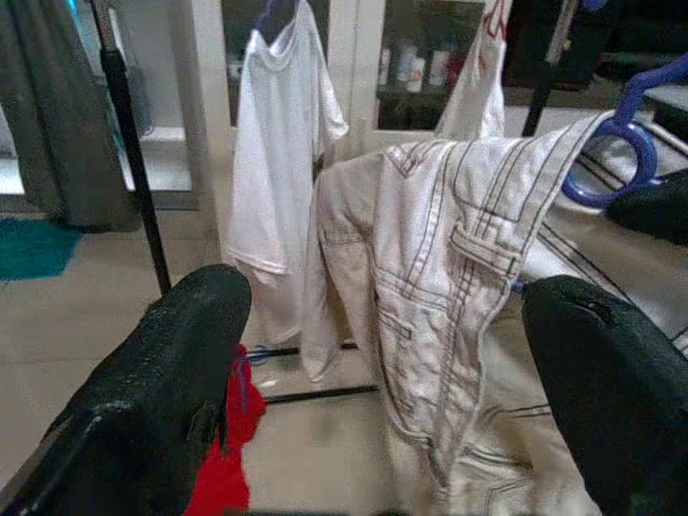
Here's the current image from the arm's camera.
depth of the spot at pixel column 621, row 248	0.22 m
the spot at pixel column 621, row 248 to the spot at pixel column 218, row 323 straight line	0.21 m
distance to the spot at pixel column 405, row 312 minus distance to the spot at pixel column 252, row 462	-0.54 m
